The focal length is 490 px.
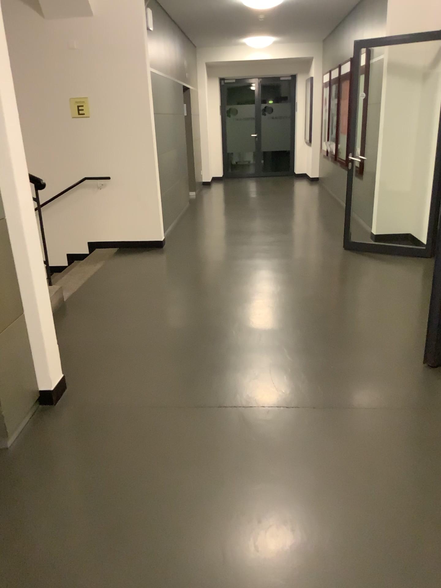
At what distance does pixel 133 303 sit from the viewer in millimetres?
4246

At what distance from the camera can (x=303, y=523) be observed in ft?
6.20

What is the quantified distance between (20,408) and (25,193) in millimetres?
1097

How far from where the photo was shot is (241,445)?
7.72 feet

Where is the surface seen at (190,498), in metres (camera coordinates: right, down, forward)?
(-0.12, 0.89, 2.04)

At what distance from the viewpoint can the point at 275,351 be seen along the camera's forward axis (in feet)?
10.8

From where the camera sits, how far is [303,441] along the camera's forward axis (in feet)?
7.75

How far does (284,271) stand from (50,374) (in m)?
2.83

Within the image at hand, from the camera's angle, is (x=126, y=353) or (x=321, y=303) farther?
(x=321, y=303)

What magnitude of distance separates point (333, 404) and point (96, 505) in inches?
52.1

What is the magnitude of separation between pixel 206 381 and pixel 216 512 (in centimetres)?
104

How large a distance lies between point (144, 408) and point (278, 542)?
3.65 ft

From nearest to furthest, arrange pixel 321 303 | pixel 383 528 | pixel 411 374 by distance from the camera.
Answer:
1. pixel 383 528
2. pixel 411 374
3. pixel 321 303

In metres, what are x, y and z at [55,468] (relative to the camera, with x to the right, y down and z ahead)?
(-0.76, 0.84, 2.25)

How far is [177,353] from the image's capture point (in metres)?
3.31

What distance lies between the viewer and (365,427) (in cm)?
244

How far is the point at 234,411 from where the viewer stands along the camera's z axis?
2633mm

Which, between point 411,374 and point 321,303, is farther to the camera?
point 321,303

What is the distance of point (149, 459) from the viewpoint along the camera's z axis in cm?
229

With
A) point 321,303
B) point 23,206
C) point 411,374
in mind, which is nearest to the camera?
point 23,206

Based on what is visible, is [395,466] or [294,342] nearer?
[395,466]

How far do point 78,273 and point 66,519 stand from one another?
10.9ft

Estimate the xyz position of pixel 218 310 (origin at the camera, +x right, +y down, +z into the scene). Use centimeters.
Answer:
(-1, 19, 403)
